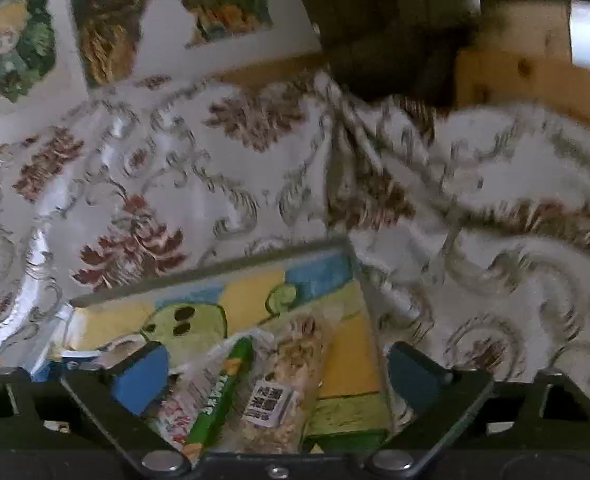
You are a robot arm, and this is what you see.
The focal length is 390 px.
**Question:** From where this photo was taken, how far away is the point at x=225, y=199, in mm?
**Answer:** 541 millimetres

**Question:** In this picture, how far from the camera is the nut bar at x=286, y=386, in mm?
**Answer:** 245 millimetres

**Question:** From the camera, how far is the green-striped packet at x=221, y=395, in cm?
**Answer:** 26.5 centimetres

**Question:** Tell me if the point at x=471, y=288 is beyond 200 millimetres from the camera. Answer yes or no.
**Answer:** yes

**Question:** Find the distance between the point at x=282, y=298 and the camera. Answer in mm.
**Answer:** 384 millimetres

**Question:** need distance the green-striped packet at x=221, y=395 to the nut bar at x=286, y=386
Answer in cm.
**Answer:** 5.4 centimetres

